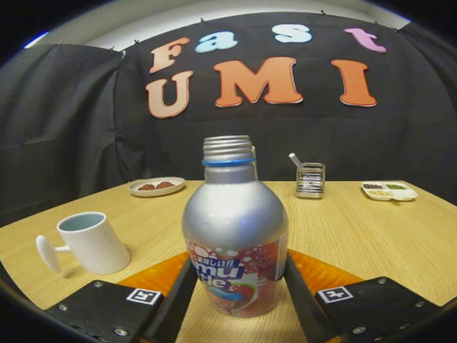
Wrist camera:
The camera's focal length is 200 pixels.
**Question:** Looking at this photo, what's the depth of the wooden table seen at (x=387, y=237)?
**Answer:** approx. 250 mm

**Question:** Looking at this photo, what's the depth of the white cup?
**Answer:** approx. 171 mm

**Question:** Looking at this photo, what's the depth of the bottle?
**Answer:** approx. 97 mm

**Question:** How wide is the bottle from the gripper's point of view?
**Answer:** approx. 60 mm

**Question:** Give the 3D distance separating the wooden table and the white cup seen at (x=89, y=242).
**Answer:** approx. 426 mm

